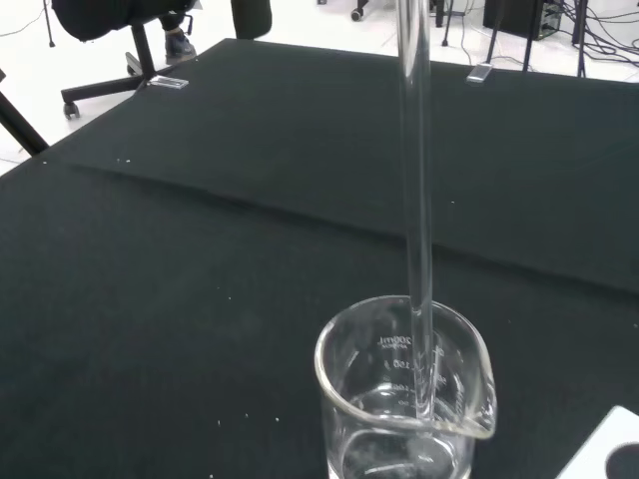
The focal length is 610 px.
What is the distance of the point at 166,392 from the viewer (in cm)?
34.4

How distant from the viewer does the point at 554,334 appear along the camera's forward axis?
36.3 cm

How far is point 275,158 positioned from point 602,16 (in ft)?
8.28

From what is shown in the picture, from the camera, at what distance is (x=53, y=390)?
34.9cm

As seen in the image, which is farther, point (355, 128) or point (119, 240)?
point (355, 128)

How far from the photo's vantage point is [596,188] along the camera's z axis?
47.9cm

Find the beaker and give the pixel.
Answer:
(404, 399)

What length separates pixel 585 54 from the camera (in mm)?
2339

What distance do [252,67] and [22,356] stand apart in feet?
1.46

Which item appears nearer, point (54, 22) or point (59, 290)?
point (59, 290)

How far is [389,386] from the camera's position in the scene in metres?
0.27

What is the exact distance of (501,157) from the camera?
1.719ft

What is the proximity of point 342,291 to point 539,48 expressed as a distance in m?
2.29

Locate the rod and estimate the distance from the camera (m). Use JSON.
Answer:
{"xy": [417, 200], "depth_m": 0.476}

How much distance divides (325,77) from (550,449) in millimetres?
480

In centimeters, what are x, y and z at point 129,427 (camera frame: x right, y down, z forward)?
(-10.3, 10.0, 32.7)

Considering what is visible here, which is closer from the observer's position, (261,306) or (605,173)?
(261,306)

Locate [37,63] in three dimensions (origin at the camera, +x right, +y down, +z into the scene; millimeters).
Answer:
(-1189, -742, 2570)

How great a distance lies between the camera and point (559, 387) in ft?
1.09
